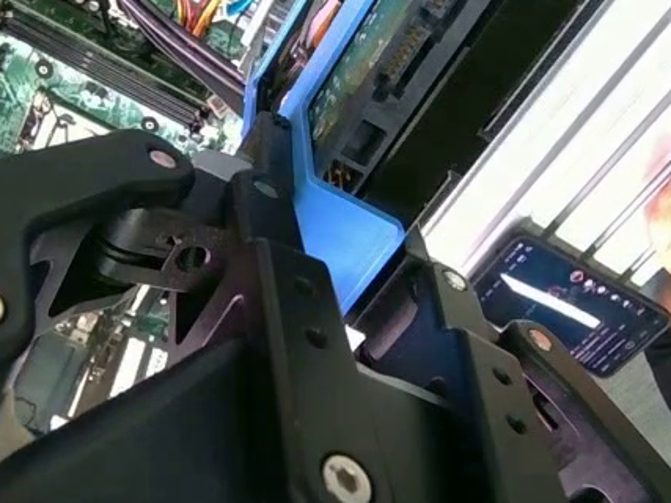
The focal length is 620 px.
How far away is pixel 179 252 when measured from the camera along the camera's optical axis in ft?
0.358

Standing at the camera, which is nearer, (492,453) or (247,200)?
(492,453)

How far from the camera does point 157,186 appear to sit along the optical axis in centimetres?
10.0

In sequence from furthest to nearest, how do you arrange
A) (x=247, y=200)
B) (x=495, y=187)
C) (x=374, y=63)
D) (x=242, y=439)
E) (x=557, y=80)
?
(x=495, y=187), (x=557, y=80), (x=374, y=63), (x=247, y=200), (x=242, y=439)

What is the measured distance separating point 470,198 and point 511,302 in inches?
3.68

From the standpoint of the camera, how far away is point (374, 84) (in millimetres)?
132

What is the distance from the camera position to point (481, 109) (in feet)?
0.434

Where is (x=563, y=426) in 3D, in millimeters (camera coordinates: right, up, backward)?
(39, -30, -113)

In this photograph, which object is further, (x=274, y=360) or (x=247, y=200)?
(x=247, y=200)

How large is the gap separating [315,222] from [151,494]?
0.253ft

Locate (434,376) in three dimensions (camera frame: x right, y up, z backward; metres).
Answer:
(0.016, -0.021, -0.107)

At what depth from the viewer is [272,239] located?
0.102 m

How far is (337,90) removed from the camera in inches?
5.61

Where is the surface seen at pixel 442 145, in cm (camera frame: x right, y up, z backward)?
(2.3, 2.3, -13.6)

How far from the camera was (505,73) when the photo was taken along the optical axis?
0.128 metres

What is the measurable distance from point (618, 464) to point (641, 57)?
382 mm

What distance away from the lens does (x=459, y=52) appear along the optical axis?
127mm

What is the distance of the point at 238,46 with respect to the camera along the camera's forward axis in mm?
356

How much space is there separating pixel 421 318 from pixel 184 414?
2.44 inches

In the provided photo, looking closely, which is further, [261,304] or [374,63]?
[374,63]

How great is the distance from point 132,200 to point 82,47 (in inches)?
12.30

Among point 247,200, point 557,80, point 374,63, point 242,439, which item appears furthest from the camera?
point 557,80
